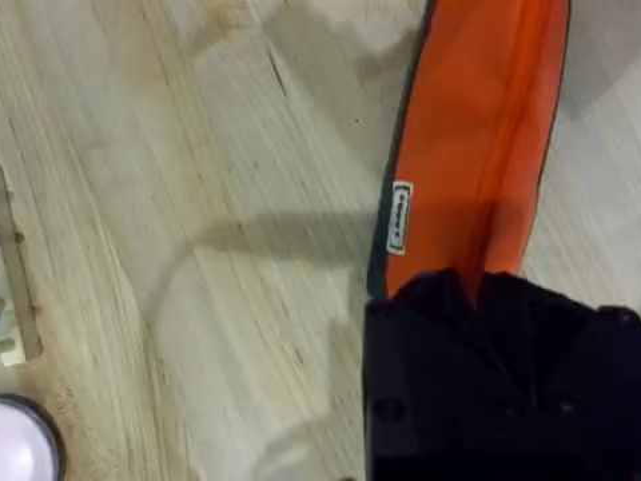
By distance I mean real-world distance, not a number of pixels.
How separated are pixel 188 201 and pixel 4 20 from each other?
0.17 m

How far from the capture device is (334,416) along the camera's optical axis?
296 mm

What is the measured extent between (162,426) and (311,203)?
0.17 meters

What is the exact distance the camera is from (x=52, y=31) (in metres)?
0.32

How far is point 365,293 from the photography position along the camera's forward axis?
295 millimetres

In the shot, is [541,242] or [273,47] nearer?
[541,242]

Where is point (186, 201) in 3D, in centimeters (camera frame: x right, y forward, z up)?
(-8.3, 31.0, 2.4)

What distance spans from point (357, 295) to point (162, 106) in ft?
0.56

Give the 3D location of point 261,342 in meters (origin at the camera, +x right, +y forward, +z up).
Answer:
(-0.036, 0.303, -0.063)

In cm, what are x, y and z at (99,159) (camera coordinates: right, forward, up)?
(-13.9, 31.8, 5.1)

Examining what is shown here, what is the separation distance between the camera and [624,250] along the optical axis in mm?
276

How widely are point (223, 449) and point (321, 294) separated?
11.4 centimetres

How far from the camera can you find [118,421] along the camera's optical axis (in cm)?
31.3

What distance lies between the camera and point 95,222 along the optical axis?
317 mm

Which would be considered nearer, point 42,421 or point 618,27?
point 618,27

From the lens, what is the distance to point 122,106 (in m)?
0.32

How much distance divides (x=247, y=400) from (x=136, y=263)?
0.11 meters

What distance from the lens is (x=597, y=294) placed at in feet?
0.91

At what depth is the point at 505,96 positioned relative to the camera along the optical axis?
186 mm

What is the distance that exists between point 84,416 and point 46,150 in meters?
0.17
